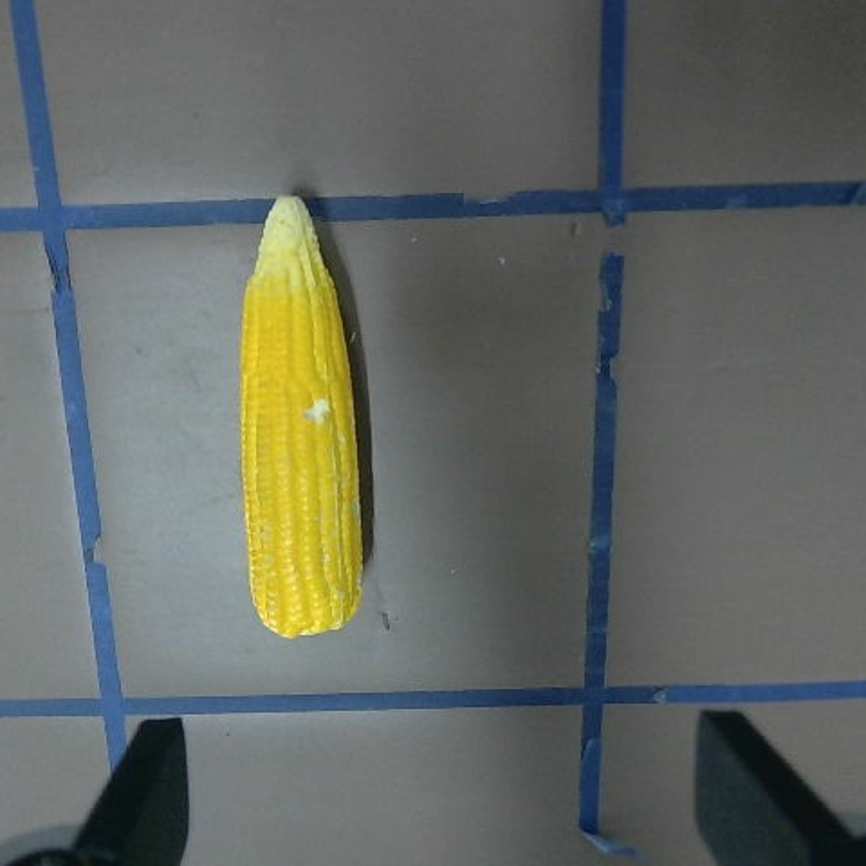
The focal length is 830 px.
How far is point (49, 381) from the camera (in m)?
0.368
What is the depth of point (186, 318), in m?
0.361
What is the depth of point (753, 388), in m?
0.369
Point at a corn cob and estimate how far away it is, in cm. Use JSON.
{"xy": [298, 428], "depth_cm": 33.9}
